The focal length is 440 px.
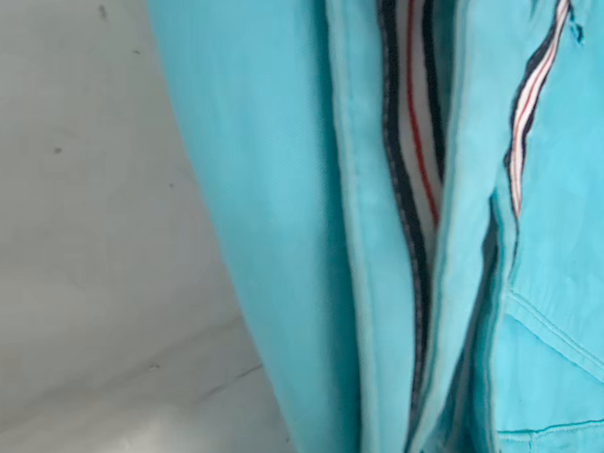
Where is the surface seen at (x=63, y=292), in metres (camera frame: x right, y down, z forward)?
(-0.058, 0.015, 0.115)

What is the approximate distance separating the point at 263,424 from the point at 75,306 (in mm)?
68

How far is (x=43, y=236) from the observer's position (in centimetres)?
11.1

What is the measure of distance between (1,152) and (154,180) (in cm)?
3.2

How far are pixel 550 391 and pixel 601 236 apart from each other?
62 mm

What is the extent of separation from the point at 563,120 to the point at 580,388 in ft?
0.350

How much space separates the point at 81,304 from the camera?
11.7 cm

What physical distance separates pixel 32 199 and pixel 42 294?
0.022 m

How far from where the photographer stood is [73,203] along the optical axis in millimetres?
113

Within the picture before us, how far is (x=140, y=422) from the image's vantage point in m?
0.129

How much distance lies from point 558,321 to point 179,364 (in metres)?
0.135

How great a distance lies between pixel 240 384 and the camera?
5.52 inches

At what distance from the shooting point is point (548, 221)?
0.149 meters

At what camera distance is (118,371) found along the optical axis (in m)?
0.124

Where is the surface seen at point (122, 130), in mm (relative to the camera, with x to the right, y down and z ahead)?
(-44, -23, 114)

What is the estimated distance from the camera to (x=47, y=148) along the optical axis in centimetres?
10.8

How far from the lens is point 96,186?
114 millimetres

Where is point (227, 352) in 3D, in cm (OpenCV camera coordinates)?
(-2.2, 3.6, 13.6)
